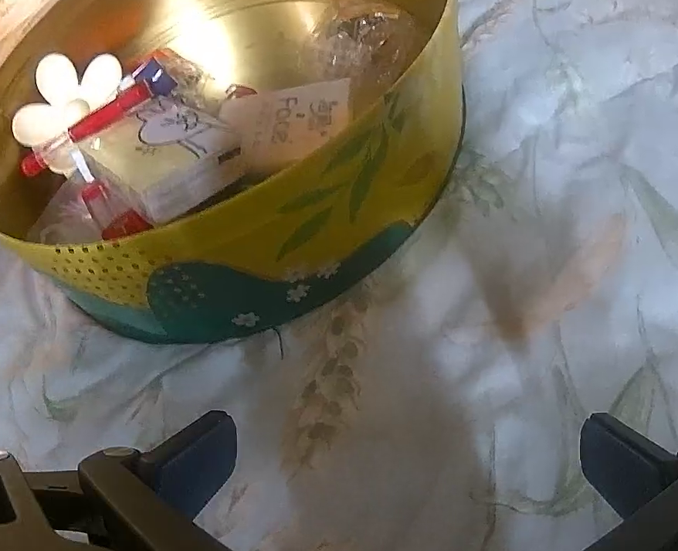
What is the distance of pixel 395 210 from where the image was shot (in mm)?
242

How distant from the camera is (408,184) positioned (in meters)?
0.238

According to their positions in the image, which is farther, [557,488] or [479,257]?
[479,257]

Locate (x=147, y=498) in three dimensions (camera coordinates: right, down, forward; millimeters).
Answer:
(-30, 33, 79)

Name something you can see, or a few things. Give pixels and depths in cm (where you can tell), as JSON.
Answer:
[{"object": "round gold tin", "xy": [384, 156], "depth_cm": 21.5}, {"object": "white flower clip", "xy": [64, 102], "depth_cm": 30.3}, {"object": "card", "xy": [292, 121], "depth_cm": 26.9}, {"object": "crinkly clear packet", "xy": [365, 36]}]

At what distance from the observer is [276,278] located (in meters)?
0.230

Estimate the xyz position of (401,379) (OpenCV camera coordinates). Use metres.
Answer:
(0.024, 0.041, 0.224)

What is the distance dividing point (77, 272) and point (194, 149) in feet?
0.232

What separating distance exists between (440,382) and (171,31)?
0.310m

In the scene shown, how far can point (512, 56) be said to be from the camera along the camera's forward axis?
0.299 metres

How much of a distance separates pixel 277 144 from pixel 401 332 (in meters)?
0.105

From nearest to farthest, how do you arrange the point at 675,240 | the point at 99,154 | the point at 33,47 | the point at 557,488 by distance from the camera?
the point at 557,488 < the point at 675,240 < the point at 99,154 < the point at 33,47

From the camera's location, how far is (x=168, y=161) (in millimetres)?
232

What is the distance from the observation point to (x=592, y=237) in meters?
0.230

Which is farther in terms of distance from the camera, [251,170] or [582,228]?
[251,170]

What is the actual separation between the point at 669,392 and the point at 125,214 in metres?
0.245

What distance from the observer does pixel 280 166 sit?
25.6cm

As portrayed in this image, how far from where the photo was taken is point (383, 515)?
0.196 metres
